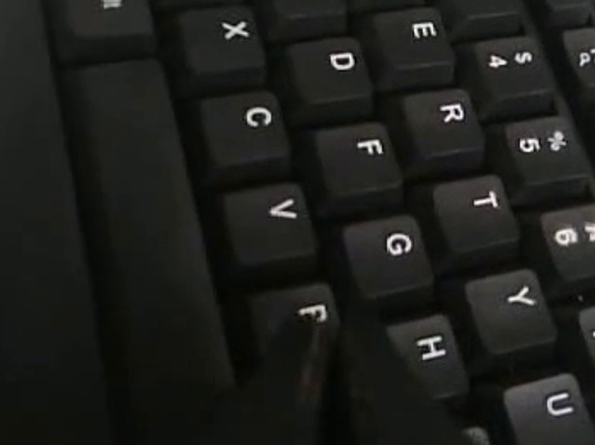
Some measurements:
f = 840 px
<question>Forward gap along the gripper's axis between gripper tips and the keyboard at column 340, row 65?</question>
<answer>About 58 mm.</answer>
